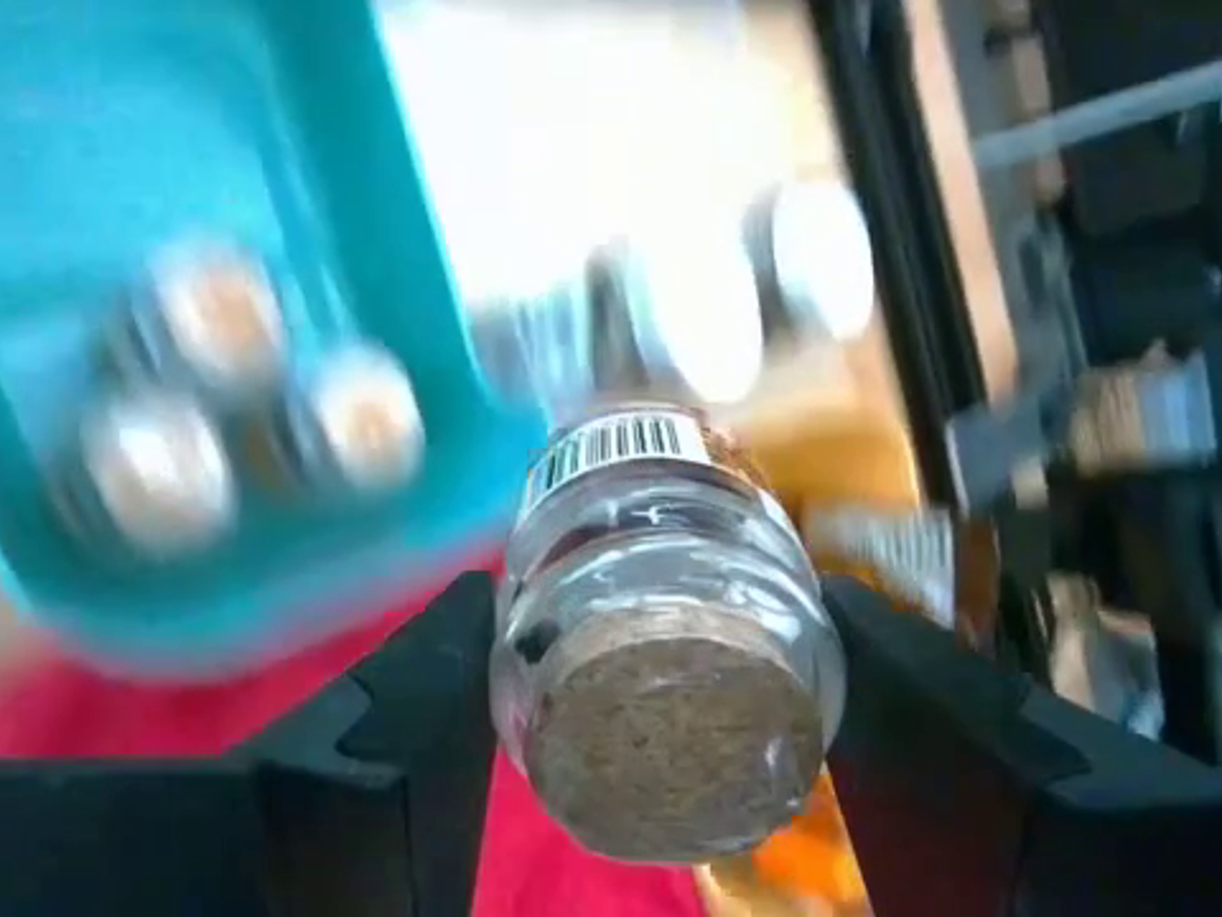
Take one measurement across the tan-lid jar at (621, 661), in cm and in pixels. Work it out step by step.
Actual size ≈ 4.3 cm
Edges: (501, 745), (798, 538)
Size in the image = √((798 − 501)² + (745 − 538)²) = 362 px
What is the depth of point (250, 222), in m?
0.27
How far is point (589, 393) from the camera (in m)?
0.27
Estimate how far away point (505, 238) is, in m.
0.34
